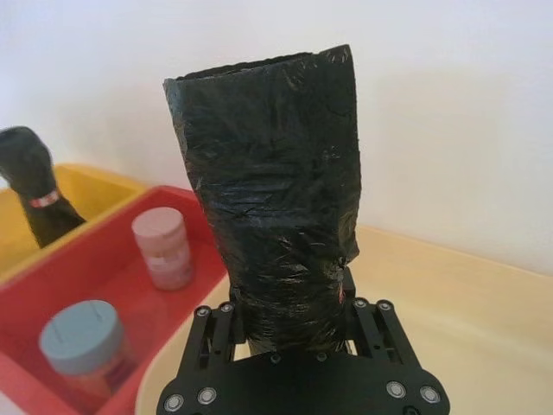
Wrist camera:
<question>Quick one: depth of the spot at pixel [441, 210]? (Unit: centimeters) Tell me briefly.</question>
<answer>Around 29.7cm.</answer>
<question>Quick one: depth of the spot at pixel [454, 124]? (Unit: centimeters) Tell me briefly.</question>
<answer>Around 25.4cm.</answer>
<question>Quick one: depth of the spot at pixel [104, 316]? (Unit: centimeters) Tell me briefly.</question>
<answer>Around 24.5cm.</answer>
